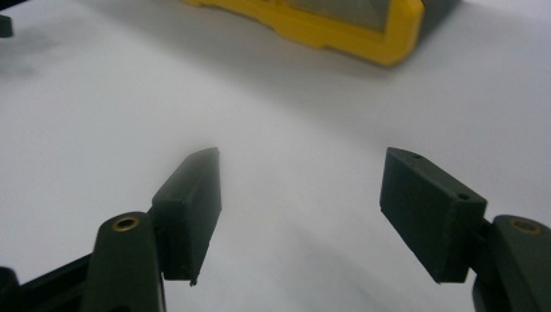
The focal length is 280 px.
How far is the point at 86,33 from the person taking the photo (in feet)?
1.154

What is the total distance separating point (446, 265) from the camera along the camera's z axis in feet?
0.240

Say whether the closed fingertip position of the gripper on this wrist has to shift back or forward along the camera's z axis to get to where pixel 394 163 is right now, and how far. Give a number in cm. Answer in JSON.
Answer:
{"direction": "back", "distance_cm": 1.8}

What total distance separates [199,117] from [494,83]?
22.3 centimetres

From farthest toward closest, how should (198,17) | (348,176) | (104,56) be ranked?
(198,17) → (104,56) → (348,176)

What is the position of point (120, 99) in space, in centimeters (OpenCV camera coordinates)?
(-14.1, -5.2, 25.7)

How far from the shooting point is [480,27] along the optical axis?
24.8cm

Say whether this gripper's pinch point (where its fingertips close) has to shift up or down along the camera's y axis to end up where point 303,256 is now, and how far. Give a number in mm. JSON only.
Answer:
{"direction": "down", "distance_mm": 44}

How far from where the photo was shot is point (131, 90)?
0.264 metres

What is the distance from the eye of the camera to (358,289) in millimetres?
135

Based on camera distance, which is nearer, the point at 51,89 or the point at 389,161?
the point at 389,161

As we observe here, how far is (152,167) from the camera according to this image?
0.200m

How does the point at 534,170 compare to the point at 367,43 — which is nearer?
the point at 534,170

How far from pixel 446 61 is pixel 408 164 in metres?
0.187

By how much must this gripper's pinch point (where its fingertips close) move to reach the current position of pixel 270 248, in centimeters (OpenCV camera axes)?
(-1.1, 4.2, 4.0)

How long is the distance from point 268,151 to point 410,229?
120 mm

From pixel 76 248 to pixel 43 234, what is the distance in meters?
0.029

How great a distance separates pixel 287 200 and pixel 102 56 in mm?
281

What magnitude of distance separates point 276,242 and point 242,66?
17.1 cm

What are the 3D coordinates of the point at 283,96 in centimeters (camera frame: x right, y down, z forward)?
(0.8, -4.8, 22.7)

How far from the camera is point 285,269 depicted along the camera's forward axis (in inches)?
5.72

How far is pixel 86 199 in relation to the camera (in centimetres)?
19.1

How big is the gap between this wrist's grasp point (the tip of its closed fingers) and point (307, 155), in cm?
7.7

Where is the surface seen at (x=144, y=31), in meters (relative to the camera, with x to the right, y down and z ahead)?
(-0.154, -0.148, 0.333)

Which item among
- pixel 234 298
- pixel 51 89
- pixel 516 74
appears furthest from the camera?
pixel 51 89

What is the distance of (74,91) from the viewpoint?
0.275 metres
